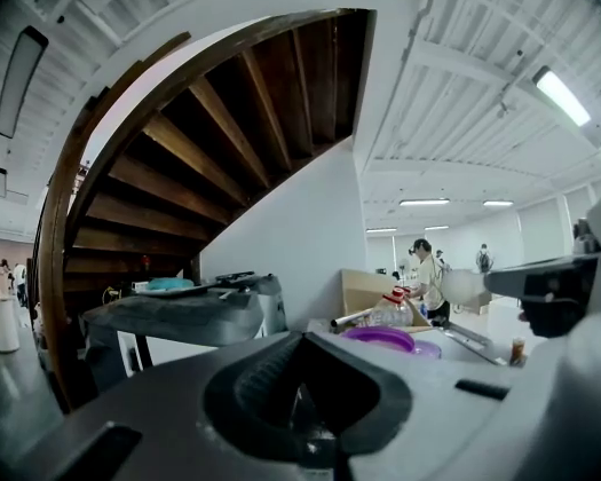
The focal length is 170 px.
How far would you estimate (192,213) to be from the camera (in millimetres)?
1247

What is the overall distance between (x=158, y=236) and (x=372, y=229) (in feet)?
16.173

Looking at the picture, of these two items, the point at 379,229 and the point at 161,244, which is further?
the point at 379,229

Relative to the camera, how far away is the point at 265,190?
1.654 metres

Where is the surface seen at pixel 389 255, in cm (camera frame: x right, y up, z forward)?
(291.0, -49.3, 524.1)

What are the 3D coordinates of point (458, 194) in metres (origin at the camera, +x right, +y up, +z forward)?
(3.713, 1.127, 3.165)

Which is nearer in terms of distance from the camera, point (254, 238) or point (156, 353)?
point (156, 353)

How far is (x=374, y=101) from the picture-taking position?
1068 millimetres

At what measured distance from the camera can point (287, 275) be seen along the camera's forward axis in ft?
5.231

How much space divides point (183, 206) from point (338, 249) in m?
1.324

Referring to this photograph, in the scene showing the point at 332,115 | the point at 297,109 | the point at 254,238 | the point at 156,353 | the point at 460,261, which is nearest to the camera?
the point at 156,353

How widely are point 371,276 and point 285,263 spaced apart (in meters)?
0.806

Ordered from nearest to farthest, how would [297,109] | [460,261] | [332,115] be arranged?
[297,109], [332,115], [460,261]

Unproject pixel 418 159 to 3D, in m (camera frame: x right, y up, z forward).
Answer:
(1.769, 1.233, 2.180)

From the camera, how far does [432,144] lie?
5.924 feet

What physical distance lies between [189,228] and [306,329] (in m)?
1.409

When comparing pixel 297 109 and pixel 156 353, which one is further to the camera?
pixel 297 109

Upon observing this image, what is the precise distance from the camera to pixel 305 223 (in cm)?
162.6

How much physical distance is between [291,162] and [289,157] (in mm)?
88

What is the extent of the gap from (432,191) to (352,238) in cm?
301.5

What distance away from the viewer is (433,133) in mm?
1597

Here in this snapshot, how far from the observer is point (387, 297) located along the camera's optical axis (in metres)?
0.840

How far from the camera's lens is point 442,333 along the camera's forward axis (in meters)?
0.531
